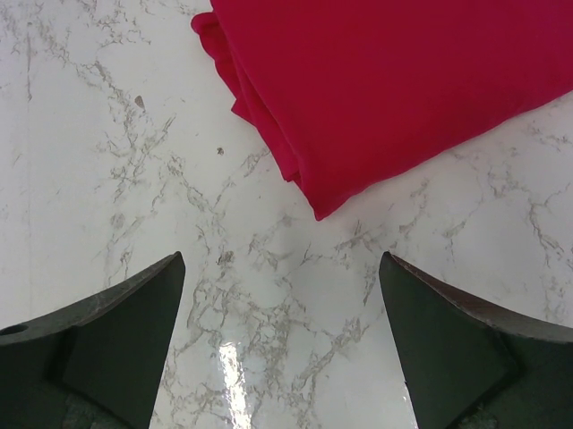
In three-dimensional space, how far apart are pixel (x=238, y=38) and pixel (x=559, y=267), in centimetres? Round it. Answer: About 25 centimetres.
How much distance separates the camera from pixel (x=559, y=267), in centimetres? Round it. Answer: I'd estimate 20 centimetres.
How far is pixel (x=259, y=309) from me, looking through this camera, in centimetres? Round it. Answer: Depth: 23 centimetres.
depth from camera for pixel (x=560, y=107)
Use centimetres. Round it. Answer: Approximately 23 centimetres.
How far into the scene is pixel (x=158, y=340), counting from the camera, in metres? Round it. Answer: The depth is 0.12 metres.
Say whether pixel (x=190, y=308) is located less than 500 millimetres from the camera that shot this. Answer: Yes
